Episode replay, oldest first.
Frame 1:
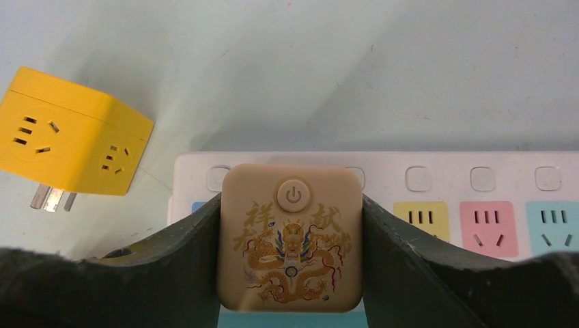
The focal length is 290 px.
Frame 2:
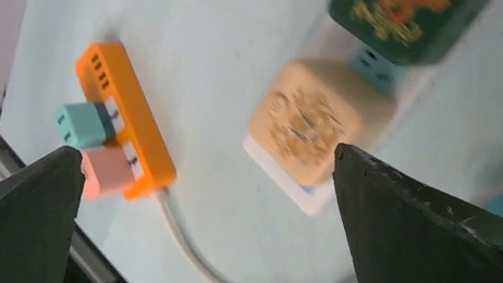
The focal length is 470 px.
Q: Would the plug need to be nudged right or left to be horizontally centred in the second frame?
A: Right.
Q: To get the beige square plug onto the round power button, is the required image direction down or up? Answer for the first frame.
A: Up.
